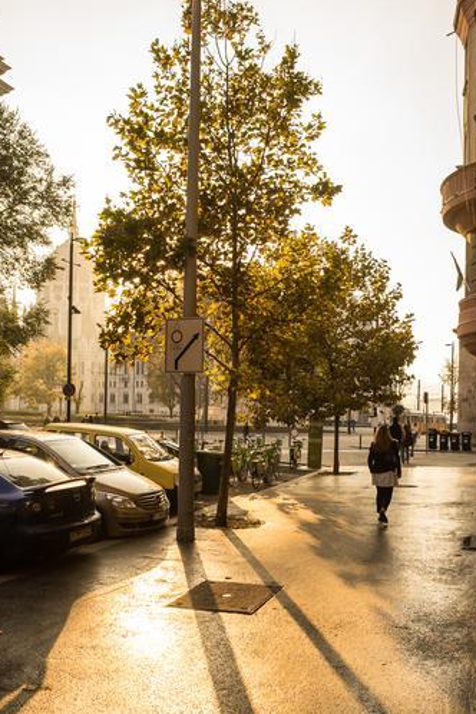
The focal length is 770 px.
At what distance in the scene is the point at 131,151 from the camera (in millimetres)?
13086

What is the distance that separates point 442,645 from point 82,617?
3.25 meters

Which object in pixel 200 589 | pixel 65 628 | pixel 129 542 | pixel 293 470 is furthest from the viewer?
pixel 293 470

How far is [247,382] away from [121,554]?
4474 mm

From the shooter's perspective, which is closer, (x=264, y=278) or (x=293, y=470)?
(x=264, y=278)

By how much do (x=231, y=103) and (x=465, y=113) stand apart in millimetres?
24955

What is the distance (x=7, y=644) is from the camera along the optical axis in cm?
609

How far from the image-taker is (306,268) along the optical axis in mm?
13438

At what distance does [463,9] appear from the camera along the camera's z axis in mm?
28890

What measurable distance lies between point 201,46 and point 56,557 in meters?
8.32

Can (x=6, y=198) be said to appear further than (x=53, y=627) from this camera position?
Yes

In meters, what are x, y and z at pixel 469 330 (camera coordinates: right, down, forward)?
(6.34, -0.71, 20.91)

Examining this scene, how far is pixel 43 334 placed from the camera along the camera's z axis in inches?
1290

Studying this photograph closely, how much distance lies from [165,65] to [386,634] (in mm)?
10118

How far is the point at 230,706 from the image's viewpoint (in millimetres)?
4832

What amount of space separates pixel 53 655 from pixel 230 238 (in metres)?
8.73

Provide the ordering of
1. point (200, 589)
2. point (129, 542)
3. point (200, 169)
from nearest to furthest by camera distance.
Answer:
point (200, 589) < point (129, 542) < point (200, 169)

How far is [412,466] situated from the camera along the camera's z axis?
2995 cm

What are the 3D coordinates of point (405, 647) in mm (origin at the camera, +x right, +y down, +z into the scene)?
(1387, 2408, 6127)

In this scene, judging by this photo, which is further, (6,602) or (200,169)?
(200,169)

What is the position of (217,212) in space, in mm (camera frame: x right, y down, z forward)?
(-340, -2389, 13138)

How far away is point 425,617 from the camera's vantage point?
7.06 meters

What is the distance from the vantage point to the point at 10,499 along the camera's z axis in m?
8.62
